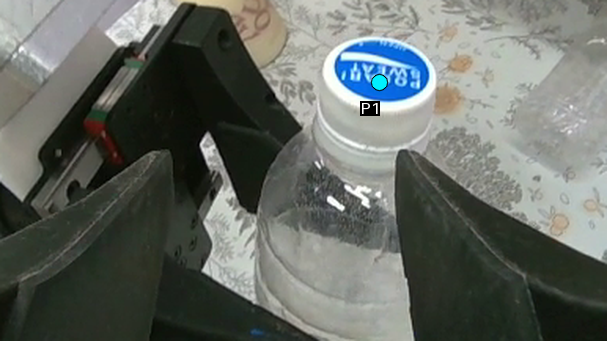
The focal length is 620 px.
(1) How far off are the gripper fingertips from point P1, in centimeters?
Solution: 3.2
